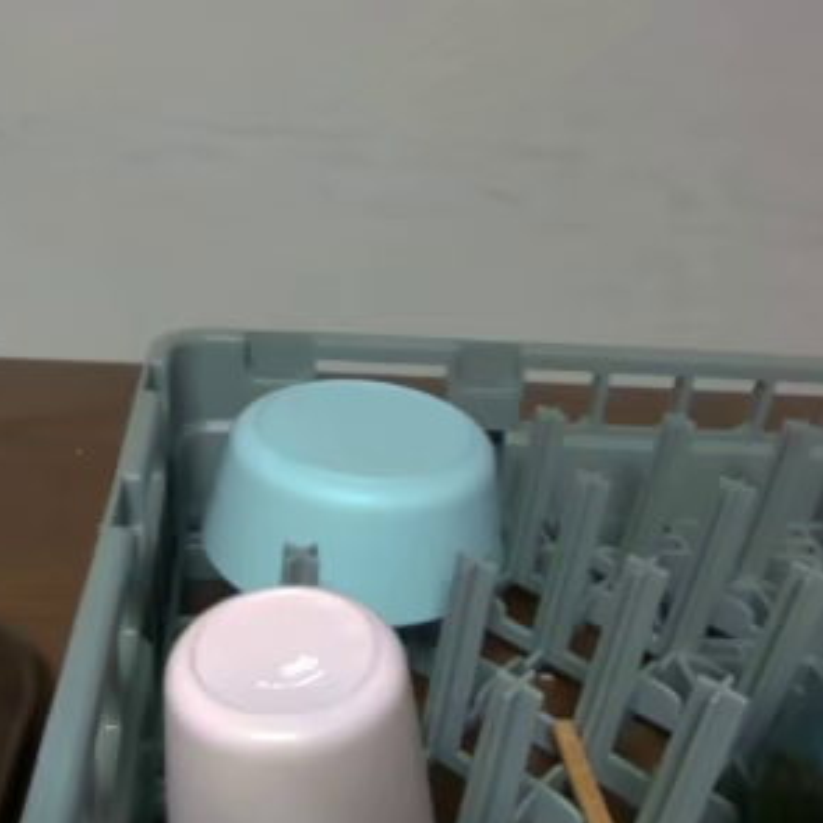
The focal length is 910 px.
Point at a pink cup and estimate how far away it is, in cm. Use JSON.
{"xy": [291, 723], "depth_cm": 19.3}
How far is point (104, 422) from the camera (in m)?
0.542
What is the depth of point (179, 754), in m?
0.205
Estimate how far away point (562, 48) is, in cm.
52.5
